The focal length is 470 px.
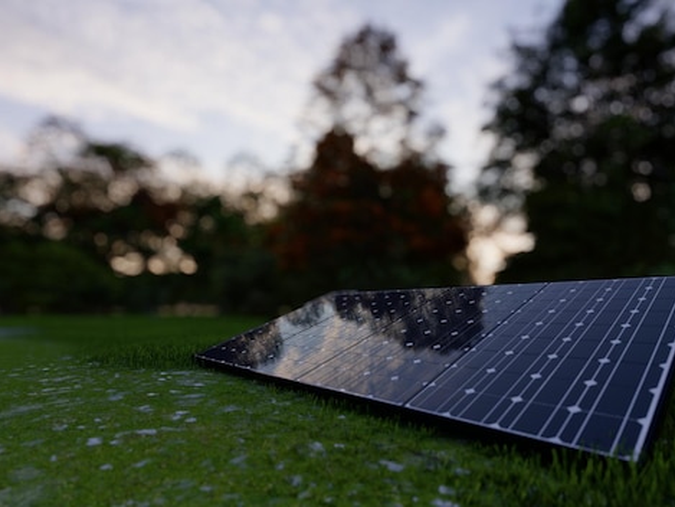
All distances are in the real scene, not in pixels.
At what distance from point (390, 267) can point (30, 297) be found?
3290 cm

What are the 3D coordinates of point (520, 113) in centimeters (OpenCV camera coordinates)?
(1224, -938, 3146)

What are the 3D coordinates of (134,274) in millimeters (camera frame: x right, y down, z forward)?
(-21960, 2261, 51830)

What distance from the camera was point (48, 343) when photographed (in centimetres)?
1477

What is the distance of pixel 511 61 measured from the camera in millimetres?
33196

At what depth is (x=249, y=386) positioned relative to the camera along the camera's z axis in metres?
7.07

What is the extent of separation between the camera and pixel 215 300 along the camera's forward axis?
47066 millimetres

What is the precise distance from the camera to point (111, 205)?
171 feet

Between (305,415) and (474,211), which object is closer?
(305,415)

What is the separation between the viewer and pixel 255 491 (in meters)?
3.78

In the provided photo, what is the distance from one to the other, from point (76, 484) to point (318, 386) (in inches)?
115

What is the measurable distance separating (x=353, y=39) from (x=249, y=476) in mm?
28138

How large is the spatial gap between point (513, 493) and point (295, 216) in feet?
74.3

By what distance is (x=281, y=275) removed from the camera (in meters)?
36.5

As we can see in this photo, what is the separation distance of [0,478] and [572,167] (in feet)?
108

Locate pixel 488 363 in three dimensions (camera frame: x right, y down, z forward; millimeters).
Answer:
(1733, 1261, 5396)

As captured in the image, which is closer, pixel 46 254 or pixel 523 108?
pixel 523 108

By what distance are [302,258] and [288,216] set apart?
2.63 meters

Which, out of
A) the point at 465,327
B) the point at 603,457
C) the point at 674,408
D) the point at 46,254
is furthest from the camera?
the point at 46,254

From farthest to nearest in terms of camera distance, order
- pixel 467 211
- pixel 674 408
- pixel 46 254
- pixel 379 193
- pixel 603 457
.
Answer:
pixel 46 254, pixel 467 211, pixel 379 193, pixel 674 408, pixel 603 457

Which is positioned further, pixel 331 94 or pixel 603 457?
pixel 331 94

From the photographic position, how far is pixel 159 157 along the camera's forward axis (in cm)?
5458

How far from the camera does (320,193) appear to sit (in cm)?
2515
